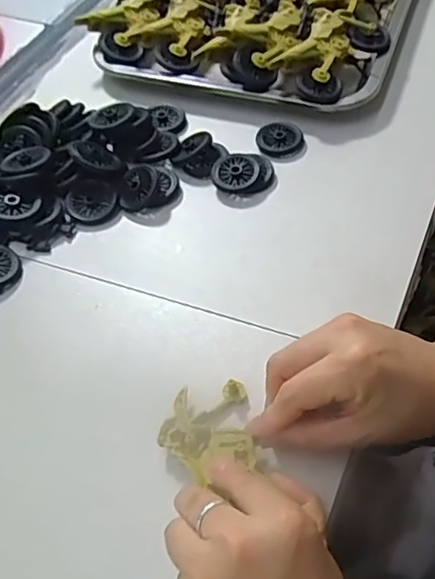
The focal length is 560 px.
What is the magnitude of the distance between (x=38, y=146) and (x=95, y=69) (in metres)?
0.135

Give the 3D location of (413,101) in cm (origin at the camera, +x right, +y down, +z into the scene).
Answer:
(18.1, -16.6, 49.7)

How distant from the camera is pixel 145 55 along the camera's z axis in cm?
53.8

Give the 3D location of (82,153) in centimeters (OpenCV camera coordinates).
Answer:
(-9.4, -9.8, 45.1)

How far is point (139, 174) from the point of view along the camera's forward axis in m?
0.450

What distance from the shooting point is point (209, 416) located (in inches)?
12.64

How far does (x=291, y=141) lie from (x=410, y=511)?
1.057ft

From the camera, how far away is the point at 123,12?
0.560 m

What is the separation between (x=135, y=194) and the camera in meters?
0.449

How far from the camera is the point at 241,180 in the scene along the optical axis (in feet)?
1.446

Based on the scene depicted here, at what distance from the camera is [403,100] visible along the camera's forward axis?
49.6 cm

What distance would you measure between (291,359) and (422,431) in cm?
7.8

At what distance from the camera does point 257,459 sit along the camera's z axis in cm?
30.5

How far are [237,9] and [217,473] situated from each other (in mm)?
438

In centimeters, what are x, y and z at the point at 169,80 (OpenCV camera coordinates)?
(-3.4, -17.8, 52.0)

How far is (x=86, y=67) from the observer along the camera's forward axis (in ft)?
1.870
